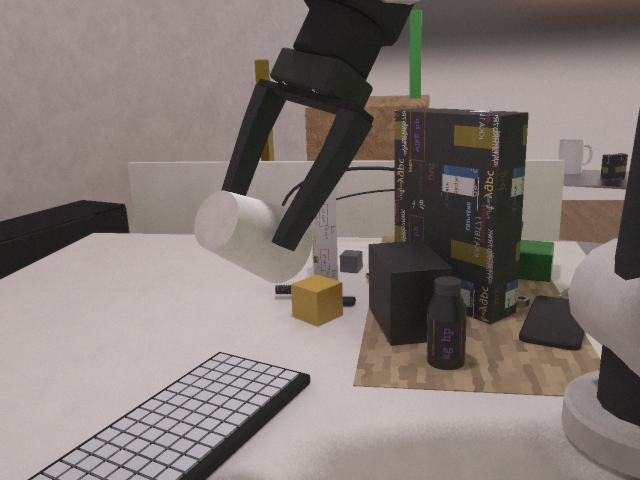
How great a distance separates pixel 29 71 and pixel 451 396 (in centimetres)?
280.6

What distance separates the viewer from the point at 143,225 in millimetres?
1554

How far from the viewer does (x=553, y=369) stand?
0.68 metres

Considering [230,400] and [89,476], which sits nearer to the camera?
[89,476]

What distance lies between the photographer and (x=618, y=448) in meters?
0.50

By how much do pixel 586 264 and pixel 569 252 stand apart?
57.5 centimetres

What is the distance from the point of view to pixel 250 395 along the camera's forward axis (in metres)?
0.62

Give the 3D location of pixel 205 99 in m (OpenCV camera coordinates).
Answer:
(-0.769, -0.943, 3.968)

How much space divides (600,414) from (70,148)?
9.870 ft

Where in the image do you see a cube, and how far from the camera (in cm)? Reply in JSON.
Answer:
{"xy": [317, 300], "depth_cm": 80.8}

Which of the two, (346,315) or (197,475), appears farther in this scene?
(346,315)

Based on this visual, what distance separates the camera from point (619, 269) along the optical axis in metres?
0.51

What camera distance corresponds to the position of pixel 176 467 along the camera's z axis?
513 millimetres

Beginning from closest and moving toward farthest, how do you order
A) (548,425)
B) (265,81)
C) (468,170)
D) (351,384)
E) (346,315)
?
(265,81)
(548,425)
(351,384)
(468,170)
(346,315)

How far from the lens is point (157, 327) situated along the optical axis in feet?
2.74

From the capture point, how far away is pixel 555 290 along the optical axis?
912 millimetres

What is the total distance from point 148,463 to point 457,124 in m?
0.55

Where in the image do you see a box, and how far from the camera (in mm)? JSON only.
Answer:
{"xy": [465, 197], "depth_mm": 792}

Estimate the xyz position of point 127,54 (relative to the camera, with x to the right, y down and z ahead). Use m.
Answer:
(-1.081, -1.042, 3.321)
